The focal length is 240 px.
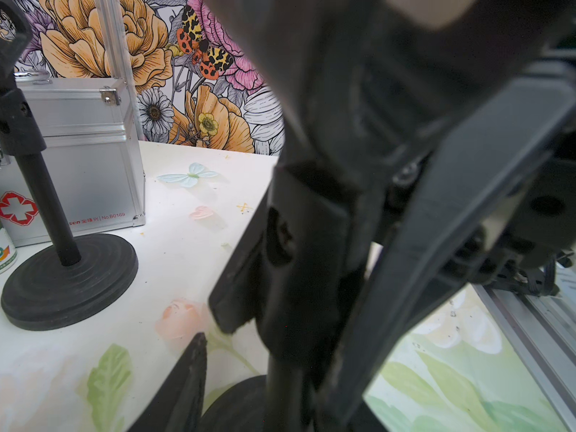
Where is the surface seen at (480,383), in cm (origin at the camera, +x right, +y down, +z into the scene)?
(14.4, 11.9, 20.7)

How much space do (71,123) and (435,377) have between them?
1.318 ft

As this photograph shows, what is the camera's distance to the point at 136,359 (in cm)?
18.0

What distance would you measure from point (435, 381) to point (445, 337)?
4.6 cm

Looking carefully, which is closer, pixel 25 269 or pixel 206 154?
pixel 25 269

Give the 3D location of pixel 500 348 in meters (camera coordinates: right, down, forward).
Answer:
(0.180, 0.106, 0.235)

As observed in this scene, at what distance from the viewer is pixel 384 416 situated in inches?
6.98

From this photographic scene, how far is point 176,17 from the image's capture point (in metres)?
0.557

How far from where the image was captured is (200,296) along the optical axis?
0.774 ft

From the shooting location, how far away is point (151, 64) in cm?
61.3

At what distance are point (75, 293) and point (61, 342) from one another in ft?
0.124

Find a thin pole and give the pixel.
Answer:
(286, 389)

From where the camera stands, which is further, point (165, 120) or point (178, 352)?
point (165, 120)

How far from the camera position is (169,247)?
0.944 feet

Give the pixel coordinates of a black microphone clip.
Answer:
(310, 239)

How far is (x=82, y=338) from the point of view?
0.186m

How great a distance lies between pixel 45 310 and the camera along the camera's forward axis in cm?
18.5

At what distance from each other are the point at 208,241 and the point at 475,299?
30.2 centimetres

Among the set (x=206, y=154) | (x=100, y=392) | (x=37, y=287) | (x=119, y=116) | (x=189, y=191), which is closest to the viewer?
(x=100, y=392)
